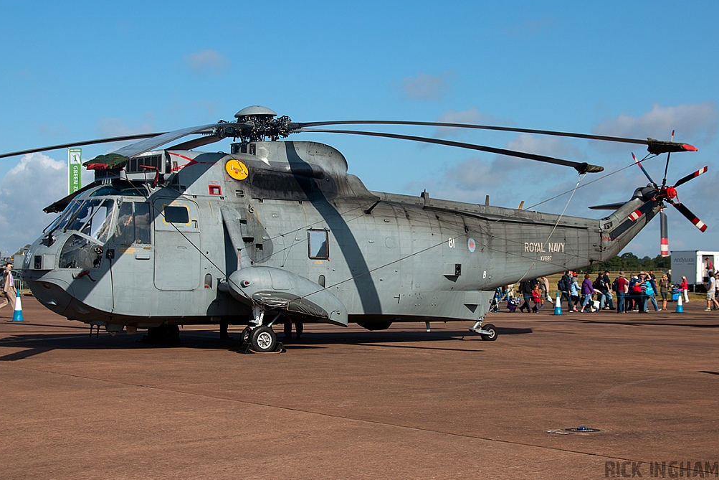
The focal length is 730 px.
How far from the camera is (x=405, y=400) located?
883cm

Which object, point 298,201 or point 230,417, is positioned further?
point 298,201

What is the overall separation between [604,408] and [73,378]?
7.24m

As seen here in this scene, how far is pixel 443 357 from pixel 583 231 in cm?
730

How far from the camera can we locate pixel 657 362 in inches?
528

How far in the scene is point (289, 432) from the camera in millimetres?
6942

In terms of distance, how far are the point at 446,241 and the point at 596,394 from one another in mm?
8029

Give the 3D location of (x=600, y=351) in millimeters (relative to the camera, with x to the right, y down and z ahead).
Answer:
(5113, 2374, 15406)

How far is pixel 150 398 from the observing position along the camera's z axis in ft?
28.7

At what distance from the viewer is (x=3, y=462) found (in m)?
5.78

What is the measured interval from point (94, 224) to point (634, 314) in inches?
942

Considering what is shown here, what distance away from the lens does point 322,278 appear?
1551 cm

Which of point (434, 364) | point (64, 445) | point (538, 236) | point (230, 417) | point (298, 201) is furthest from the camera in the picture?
point (538, 236)

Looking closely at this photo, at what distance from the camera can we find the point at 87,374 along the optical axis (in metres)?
10.8

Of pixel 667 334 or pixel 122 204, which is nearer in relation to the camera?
pixel 122 204

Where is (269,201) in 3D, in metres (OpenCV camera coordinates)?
(-1.90, -0.82, 15.35)

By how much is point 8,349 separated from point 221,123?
6.08 meters

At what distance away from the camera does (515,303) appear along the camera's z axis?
112 feet

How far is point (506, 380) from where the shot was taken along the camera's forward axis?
422 inches

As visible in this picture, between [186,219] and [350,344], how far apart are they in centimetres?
484

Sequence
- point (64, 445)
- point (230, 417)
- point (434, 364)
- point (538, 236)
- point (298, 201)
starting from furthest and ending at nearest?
point (538, 236) > point (298, 201) > point (434, 364) > point (230, 417) > point (64, 445)

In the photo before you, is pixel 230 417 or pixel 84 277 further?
pixel 84 277

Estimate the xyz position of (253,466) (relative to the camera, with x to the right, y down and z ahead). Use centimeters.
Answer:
(-83, 178, 568)
